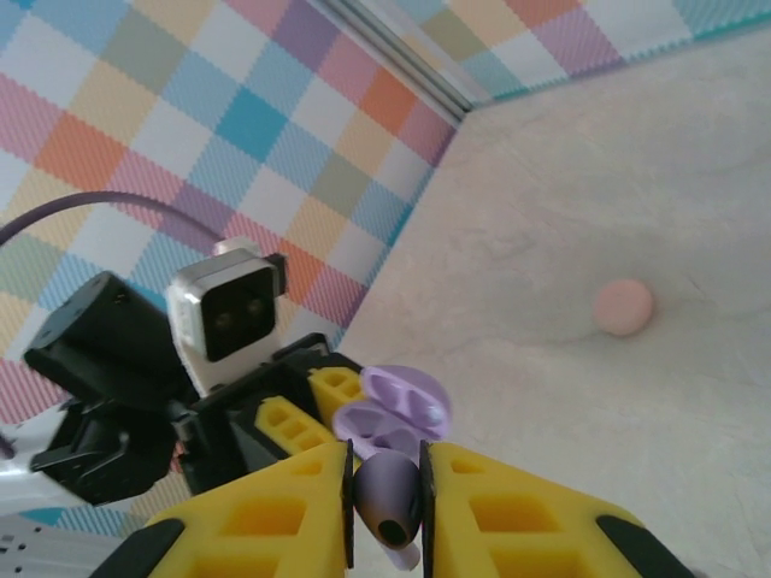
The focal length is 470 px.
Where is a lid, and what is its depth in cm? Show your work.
Location: (407, 391)
Opposite edges: (397, 414), (423, 372)
Size in the image = √((423 − 397)² + (414 − 372)²) = 49 px
Actual size ≈ 2.1 cm
Depth = focal length × actual size ÷ size in the image = 470 × 2.1 ÷ 49 = 20.1 cm
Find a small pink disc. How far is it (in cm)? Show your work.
Location: (624, 300)
Opposite edges: (624, 279), (624, 336)
Size in the image = 336 − 279 = 57 px
Actual size ≈ 4.8 cm
Depth = focal length × actual size ÷ size in the image = 470 × 4.8 ÷ 57 = 39.6 cm
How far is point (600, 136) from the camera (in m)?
0.53
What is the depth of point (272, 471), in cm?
7.6
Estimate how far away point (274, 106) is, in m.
0.76
